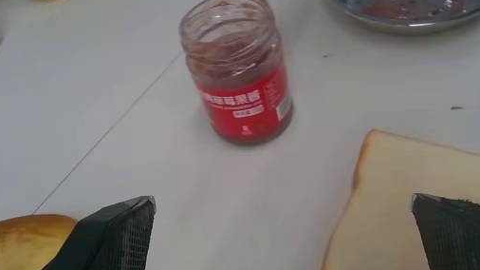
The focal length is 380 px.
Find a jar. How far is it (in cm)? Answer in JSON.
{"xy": [239, 67], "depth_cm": 20.0}
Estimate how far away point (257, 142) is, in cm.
24.3
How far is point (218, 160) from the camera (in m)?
0.249
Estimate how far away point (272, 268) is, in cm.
19.7
